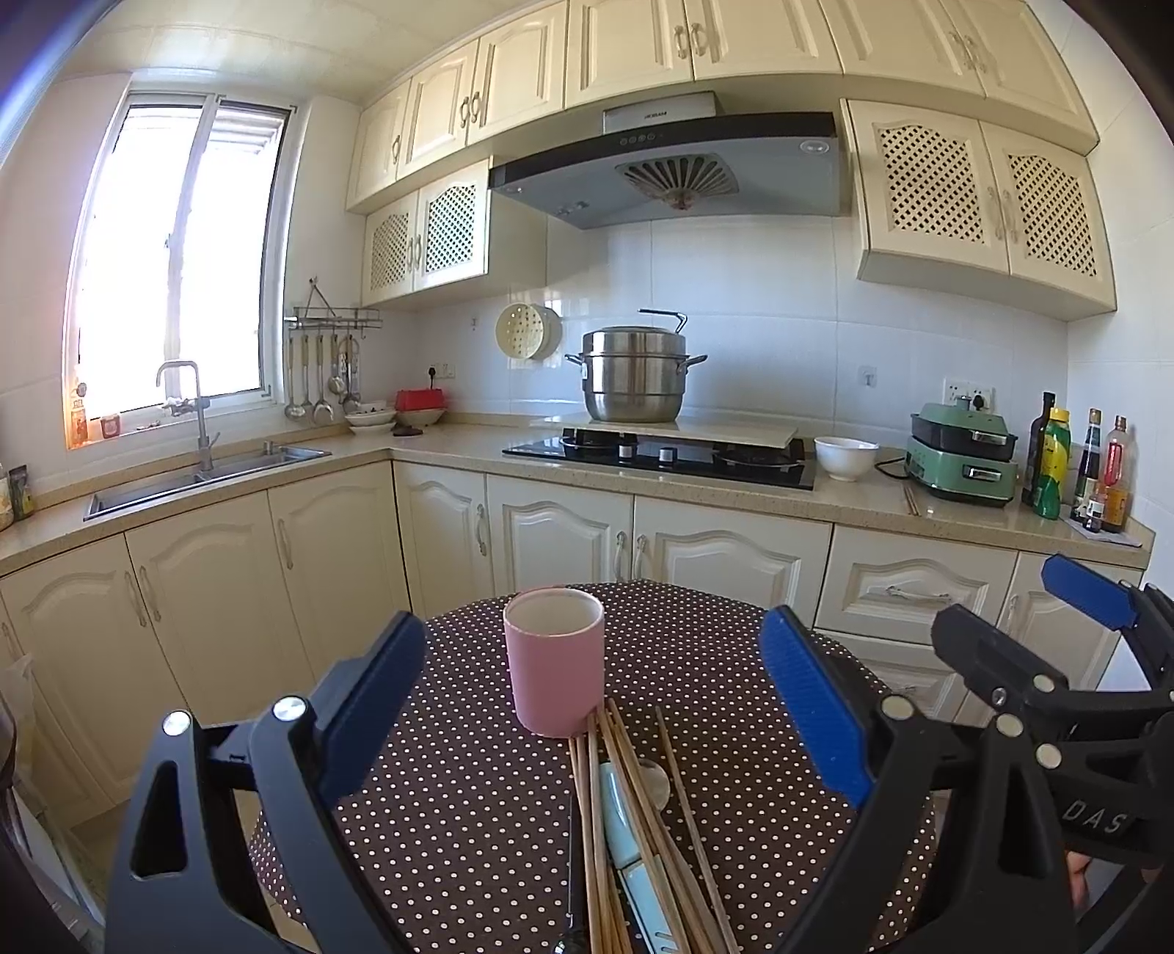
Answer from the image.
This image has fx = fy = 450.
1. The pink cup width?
7.8 cm
